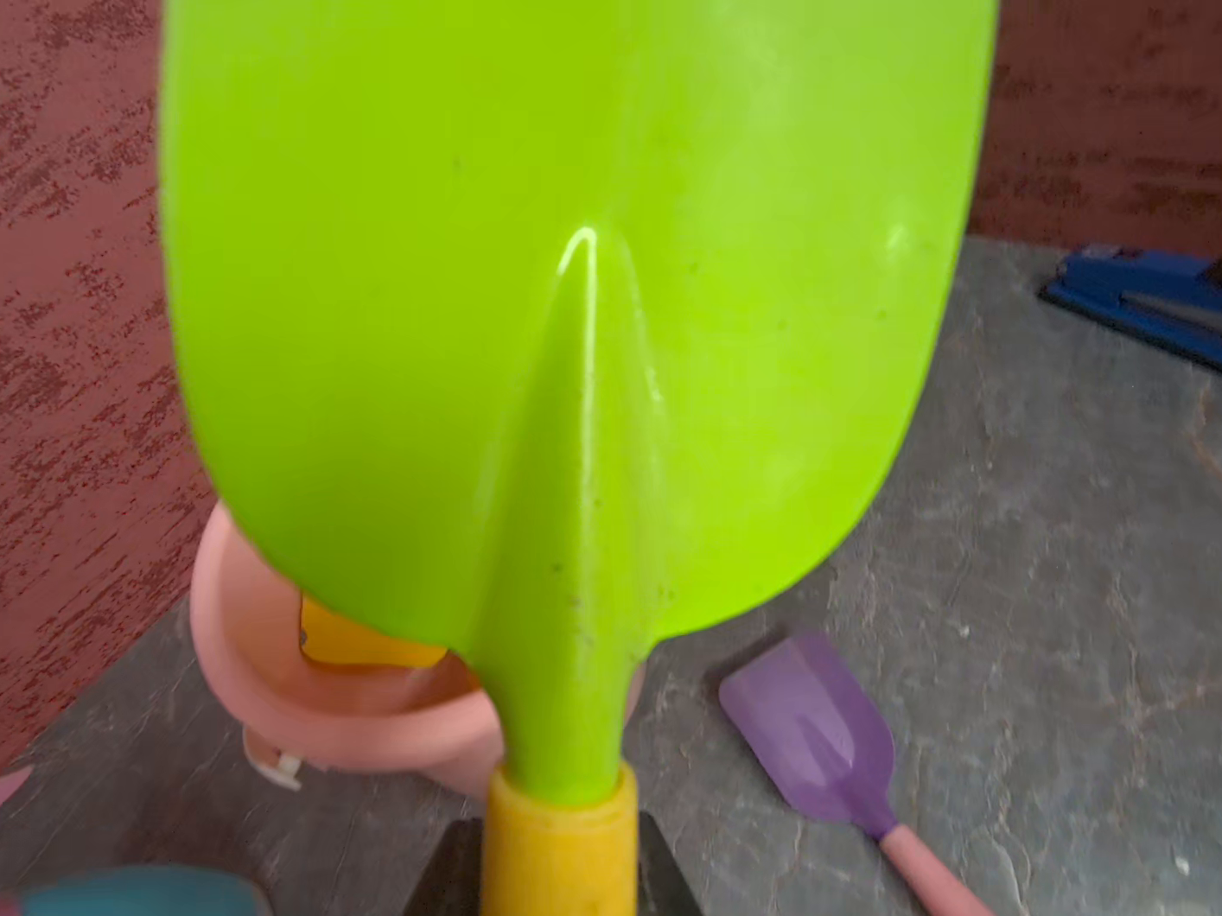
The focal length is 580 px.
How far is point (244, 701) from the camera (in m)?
0.214
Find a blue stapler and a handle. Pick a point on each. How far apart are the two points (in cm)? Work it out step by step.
Blue stapler: at (1198, 308), depth ≈ 40.7 cm
Handle: at (558, 855), depth ≈ 6.1 cm
Difference across the image ≈ 48.3 cm
Depth difference = 40.7 - 6.1 = 34.6 cm
Straight-line distance = sqrt(difference across the image^2 + depth difference^2) = sqrt(48.3^2 + 34.6^2) = 59.4 cm
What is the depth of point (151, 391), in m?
0.456
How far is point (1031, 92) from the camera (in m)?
0.481
